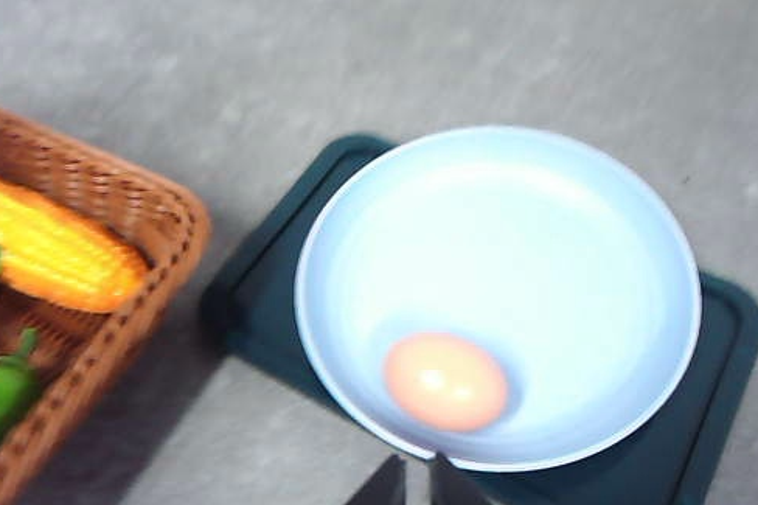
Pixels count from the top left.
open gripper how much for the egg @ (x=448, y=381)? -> 5.8cm
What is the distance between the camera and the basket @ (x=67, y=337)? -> 35.4cm
